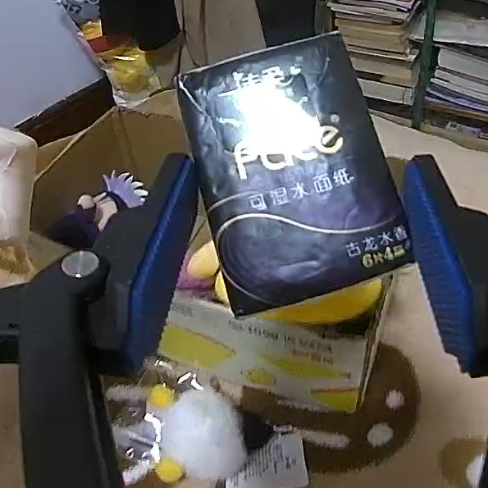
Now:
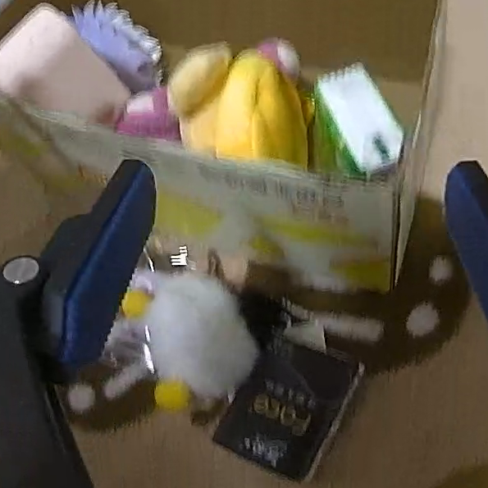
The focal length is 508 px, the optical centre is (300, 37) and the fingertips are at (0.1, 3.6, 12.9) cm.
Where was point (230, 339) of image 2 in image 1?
[230, 437]
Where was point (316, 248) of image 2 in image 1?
[302, 378]
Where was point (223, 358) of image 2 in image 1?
[223, 451]
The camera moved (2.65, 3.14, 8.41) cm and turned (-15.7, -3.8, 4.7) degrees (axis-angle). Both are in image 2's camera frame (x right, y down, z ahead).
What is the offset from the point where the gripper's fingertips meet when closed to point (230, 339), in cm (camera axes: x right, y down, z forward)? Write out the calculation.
Same point in image 1: (230, 437)
Lens distortion: too large to triangulate
Depth ~ 19.0 cm
Right of the camera ~ -3.0 cm
Down from the camera ~ 13.0 cm
Offset = (right, down, depth) - fingertips = (-3.0, 13.0, 19.0) - (0.1, 3.6, 12.9) = (-3.1, 9.4, 6.1) cm
If I closed now, would that point be between the fingertips? no
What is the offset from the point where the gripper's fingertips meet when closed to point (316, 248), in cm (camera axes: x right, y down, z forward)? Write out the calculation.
Same point in image 1: (302, 378)
Lens distortion: too large to triangulate
Depth ~ 21.0 cm
Right of the camera ~ 0.7 cm
Down from the camera ~ 9.3 cm
Offset = (right, down, depth) - fingertips = (0.7, 9.3, 21.0) - (0.1, 3.6, 12.9) = (0.6, 5.7, 8.1) cm
If I closed now, would that point be between the fingertips? no
